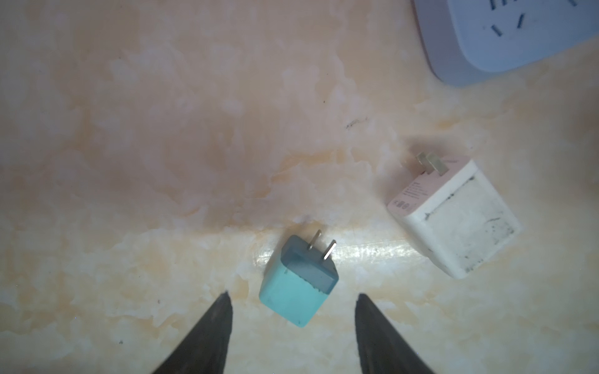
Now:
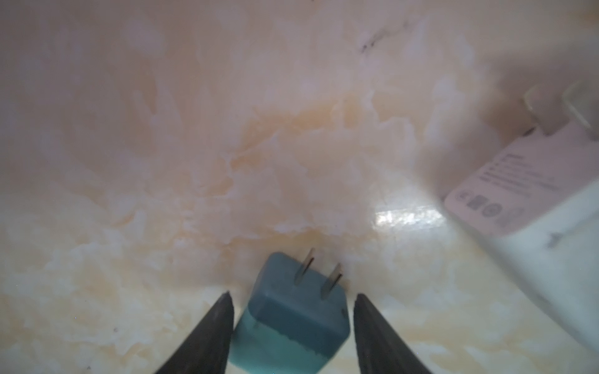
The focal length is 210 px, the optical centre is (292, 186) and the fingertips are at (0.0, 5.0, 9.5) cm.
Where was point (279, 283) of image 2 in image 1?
[298, 247]
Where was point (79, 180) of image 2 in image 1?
[164, 183]
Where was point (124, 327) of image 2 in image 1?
[166, 299]
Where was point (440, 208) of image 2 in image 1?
[385, 210]
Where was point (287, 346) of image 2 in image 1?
[302, 285]
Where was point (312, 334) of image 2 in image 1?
[317, 276]
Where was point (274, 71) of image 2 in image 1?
[302, 131]
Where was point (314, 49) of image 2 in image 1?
[323, 124]
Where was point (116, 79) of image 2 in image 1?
[209, 125]
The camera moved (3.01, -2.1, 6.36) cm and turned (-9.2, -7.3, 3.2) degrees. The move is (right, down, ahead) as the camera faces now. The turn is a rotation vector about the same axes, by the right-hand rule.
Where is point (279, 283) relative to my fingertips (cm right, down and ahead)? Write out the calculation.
Match in image 1: (298, 247)
Lens distortion: small
Corrected for the turn = (298, 247) rotated by (9.2, 7.3, -3.2) degrees = (327, 211)
Parallax in y = 211 - 283 = -72 px
Pixels from centre = 211 - 186 = 25 px
Depth = (focal length × move down - pixels from centre × move ahead) / parallax = (210 × (-2.1) - 25 × 6.36) / (-72) = (-441 - 159) / (-72) = -600 / (-72) = 8.3 cm
Right of the camera ≈ -0.5 cm
Down from the camera ≈ 3.6 cm
Offset = (right, down, depth) - fingertips = (-0.5, 3.6, 8.3) - (0.0, 5.0, 9.5) = (-0.5, -1.4, -1.2) cm
Would the fingertips close on that exact spot? no
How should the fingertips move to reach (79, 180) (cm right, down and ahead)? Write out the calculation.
Match in image 1: (164, 183)
Lens distortion: small
Corrected for the turn = (164, 183) rotated by (9.2, 7.3, -3.2) degrees = (196, 156)
Parallax in x = 196 - 79 = 117 px
Pixels from centre = 196 - 292 = -96 px
Depth = (focal length × move right - pixels from centre × move ahead) / parallax = (210 × 3.01 - (-96) × 6.36) / 117 = (632.1 - (-610.56)) / 117 = 1242.66 / 117 = 10.6 cm
Right of the camera = (x - centre x) × depth / focal length = (79 - 292) × 10.6 / 210 = -10.8 cm
Down from the camera = (y - centre y) × depth / focal length = (180 - 186) × 10.6 / 210 = -0.3 cm
Offset = (right, down, depth) - fingertips = (-10.8, -0.3, 10.6) - (0.0, 5.0, 9.5) = (-10.8, -5.3, 1.1) cm
Would the fingertips close on that exact spot? no
